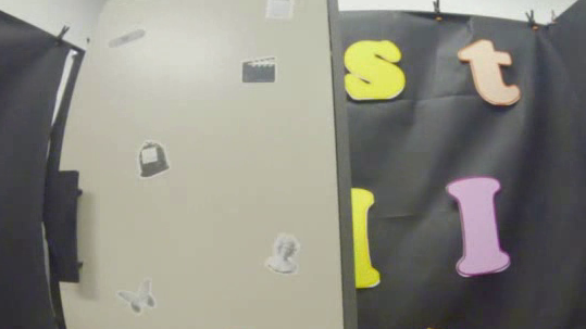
Prompt: From where this photo was taken, how far away is the surface at column 400, row 320? Tell me briefly.
Response: Somewhere near 70.2 cm.

Prompt: Determine whether the surface at column 222, row 176 or the surface at column 444, row 237 is closer to the camera. Answer in a sentence.
Response: It looks like the surface at column 222, row 176 is nearer.

Prompt: Checking: how far is the surface at column 531, row 282 from my camera right now? Tell me briefly.
Response: 64.0 cm from the camera.

Prompt: How much distance separates the camera from the surface at column 419, row 30? Answer in a sentence.
Response: The depth is 100.3 cm.

Prompt: Of the surface at column 79, row 144 and the surface at column 532, row 112, which one is farther from the camera? Tell me briefly.
Response: Probably the surface at column 532, row 112.

